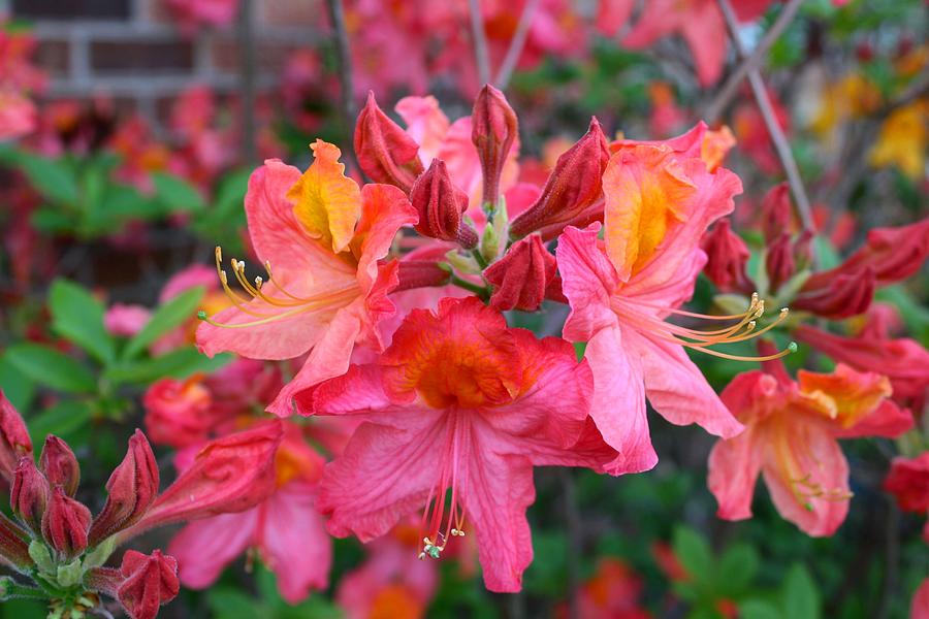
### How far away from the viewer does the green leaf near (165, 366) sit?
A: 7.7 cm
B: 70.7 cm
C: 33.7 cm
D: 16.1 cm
C

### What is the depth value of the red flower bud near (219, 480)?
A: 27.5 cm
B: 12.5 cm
A

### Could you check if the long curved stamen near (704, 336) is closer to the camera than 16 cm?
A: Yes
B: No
B

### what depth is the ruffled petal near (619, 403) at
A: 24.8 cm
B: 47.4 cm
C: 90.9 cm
A

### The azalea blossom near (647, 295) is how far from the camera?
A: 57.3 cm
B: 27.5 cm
B

